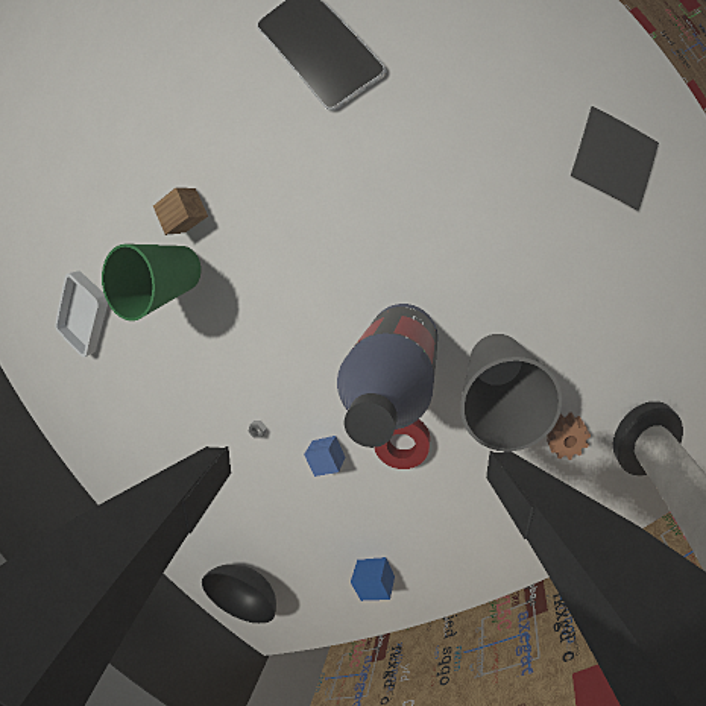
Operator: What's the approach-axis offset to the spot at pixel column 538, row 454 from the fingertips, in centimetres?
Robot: About 27.5 cm.
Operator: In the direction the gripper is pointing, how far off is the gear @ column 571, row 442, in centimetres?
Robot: About 24.9 cm.
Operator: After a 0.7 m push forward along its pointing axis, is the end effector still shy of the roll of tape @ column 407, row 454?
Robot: No.
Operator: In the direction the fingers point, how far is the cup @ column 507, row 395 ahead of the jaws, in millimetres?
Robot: About 246 mm.
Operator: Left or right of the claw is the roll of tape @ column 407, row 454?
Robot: Right.
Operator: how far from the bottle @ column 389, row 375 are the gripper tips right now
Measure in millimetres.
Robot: About 135 mm.
